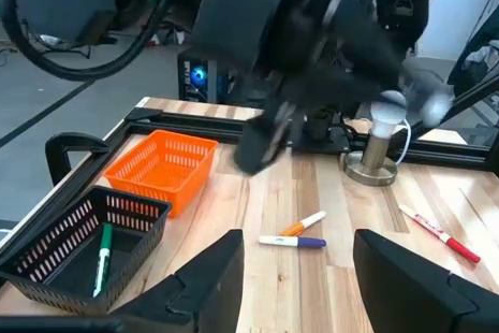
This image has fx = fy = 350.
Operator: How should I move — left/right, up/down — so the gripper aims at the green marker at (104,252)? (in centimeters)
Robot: 20.9 to the left, 15.9 down
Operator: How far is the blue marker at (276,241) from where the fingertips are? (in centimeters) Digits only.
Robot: 35.6
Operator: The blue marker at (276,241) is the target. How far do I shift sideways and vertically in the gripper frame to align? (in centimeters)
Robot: 0.4 to the left, 16.9 down
